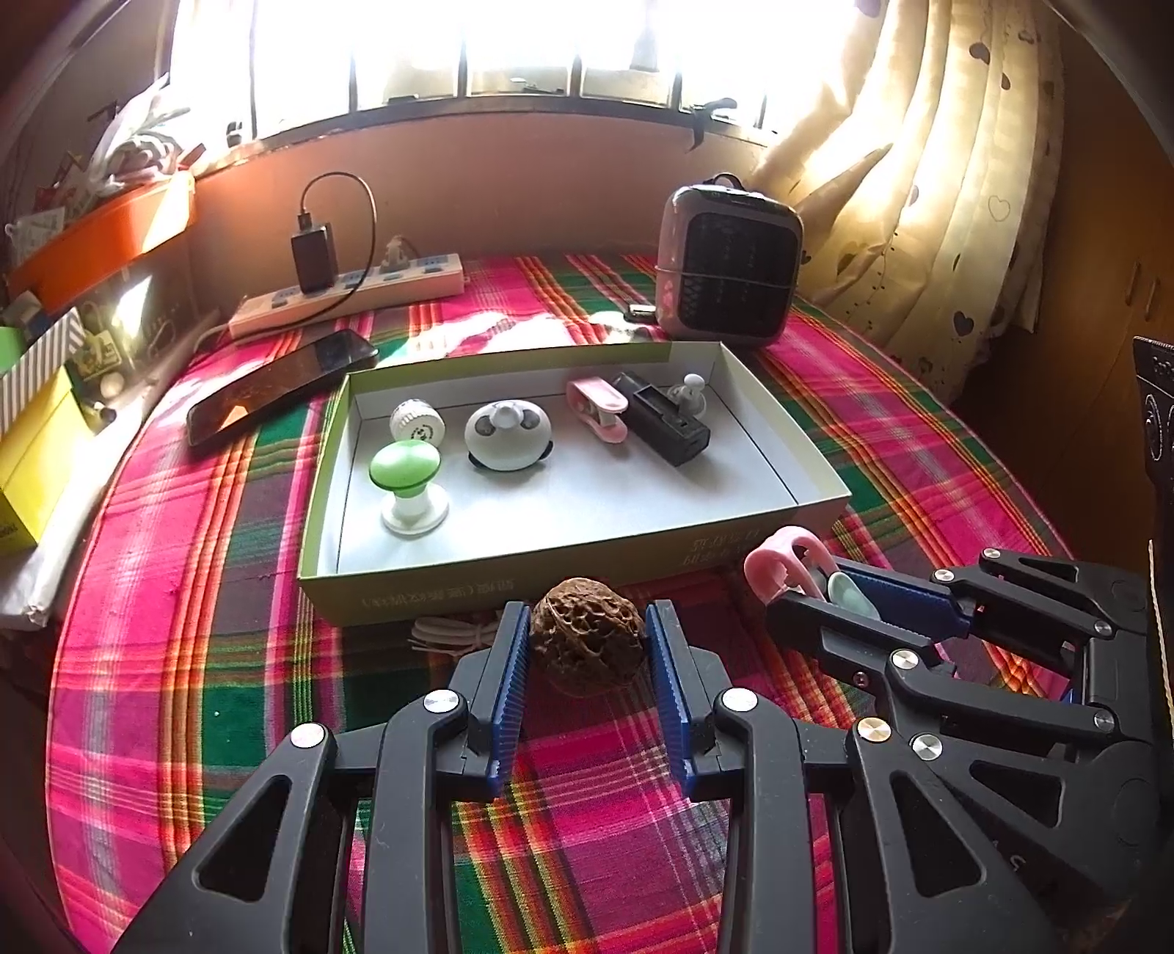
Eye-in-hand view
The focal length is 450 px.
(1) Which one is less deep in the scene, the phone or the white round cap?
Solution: The white round cap.
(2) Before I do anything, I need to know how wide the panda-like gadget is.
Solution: 45 mm.
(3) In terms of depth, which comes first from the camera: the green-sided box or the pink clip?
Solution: The green-sided box.
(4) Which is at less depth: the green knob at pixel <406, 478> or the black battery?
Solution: The green knob.
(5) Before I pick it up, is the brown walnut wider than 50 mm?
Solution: Nope.
